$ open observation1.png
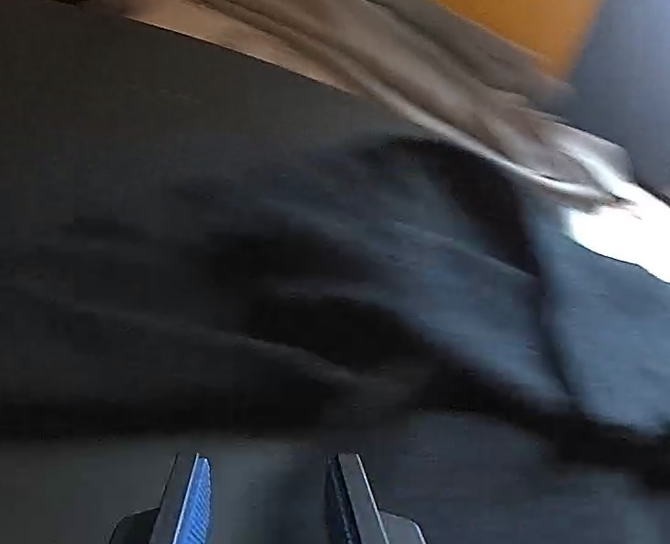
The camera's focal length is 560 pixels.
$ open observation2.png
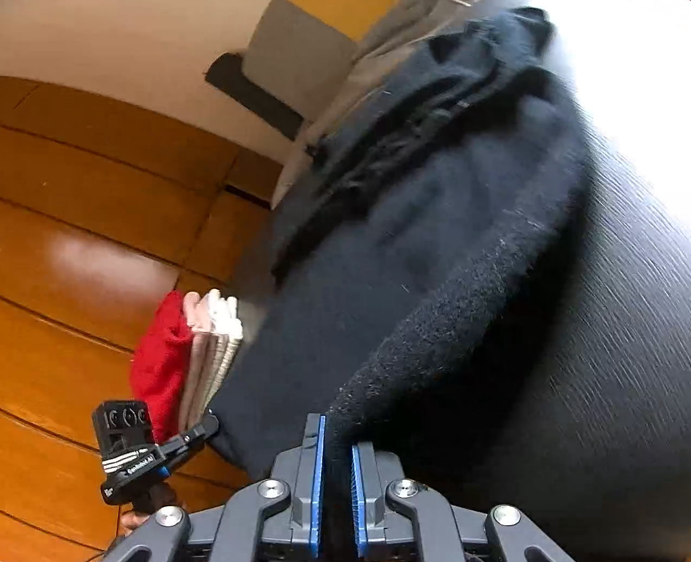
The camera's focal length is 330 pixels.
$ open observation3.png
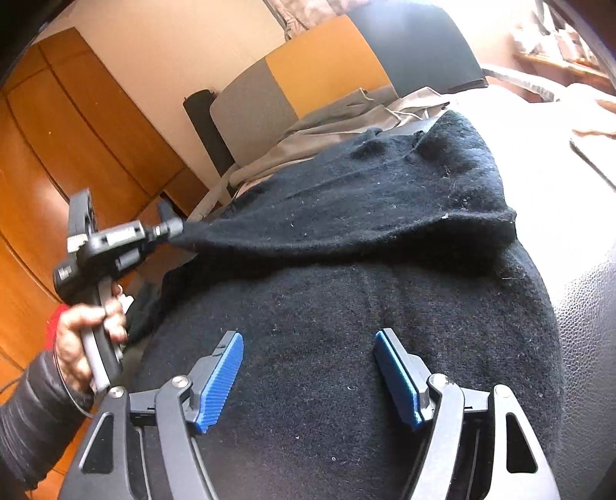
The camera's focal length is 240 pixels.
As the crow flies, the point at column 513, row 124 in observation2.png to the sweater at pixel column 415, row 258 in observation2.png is 0.114 m.
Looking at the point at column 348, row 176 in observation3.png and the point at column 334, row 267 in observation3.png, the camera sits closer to the point at column 334, row 267 in observation3.png.
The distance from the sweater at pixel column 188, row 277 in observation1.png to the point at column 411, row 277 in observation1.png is 0.096 m.
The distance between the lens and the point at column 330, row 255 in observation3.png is 0.167 m.
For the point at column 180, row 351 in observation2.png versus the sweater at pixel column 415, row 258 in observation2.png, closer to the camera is the sweater at pixel column 415, row 258 in observation2.png.
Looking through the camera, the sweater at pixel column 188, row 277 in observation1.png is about 0.225 m away.
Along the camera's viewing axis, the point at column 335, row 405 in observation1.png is 0.193 m out.
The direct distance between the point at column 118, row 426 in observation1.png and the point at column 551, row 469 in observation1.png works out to 0.176 m.
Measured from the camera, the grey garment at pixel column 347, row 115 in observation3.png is 0.630 m away.
